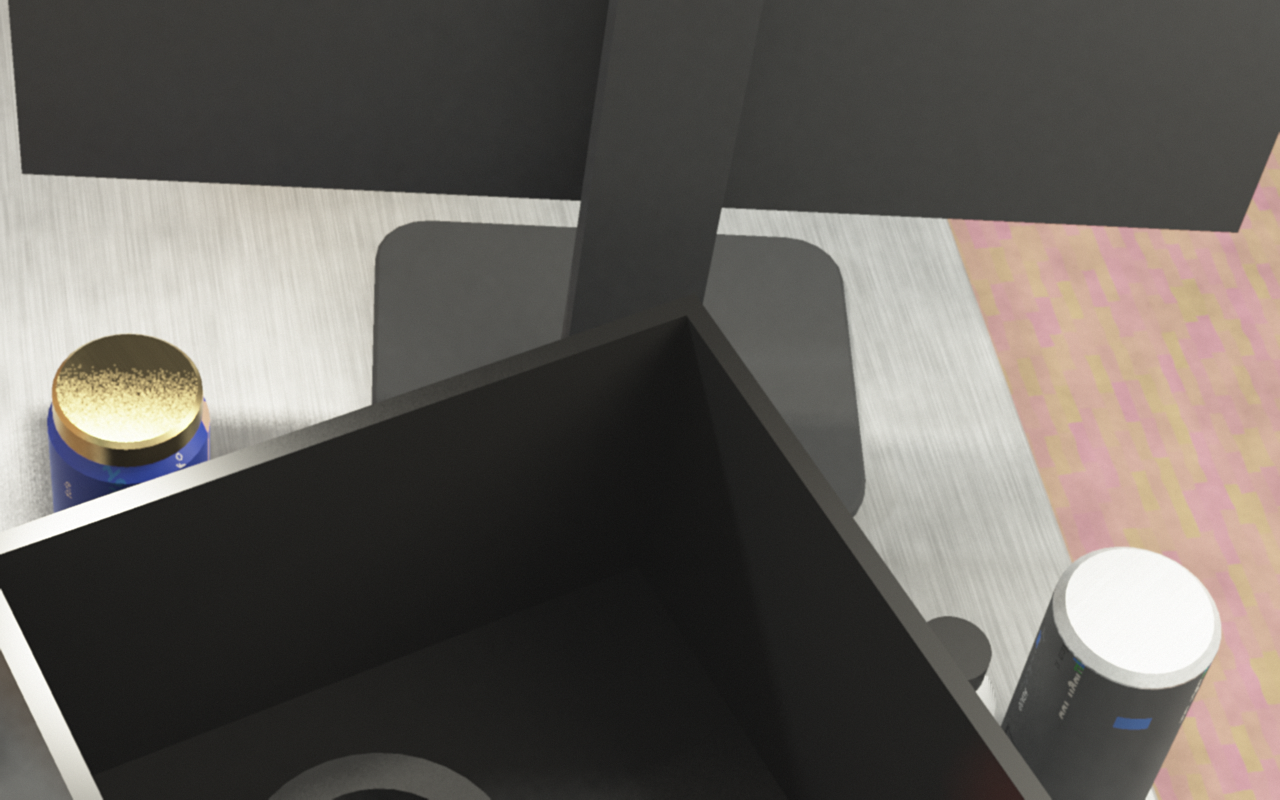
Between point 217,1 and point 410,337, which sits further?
point 410,337

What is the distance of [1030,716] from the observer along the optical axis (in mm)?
1125

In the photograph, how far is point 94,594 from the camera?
1035 millimetres

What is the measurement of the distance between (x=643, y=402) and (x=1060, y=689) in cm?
19.8

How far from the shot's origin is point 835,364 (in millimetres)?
1299

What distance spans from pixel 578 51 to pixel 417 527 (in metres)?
0.199

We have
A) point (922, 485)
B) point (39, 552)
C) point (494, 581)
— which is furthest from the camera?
point (922, 485)

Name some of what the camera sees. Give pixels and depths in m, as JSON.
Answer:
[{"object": "monitor", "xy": [663, 145], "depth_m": 1.131}]

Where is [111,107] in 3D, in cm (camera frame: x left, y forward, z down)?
(21.3, 113.9, -11.8)

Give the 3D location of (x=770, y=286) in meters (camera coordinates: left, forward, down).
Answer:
(-0.061, 1.325, -0.053)

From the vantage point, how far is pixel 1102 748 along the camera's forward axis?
110.6 cm

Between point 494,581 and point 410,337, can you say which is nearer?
point 494,581

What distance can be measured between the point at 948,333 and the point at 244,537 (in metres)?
0.411

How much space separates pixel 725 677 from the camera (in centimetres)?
117.5

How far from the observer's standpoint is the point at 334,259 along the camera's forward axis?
1.318 m

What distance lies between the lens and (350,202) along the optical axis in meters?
1.342

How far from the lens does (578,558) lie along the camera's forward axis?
1.192 m

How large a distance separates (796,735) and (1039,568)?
0.177 m
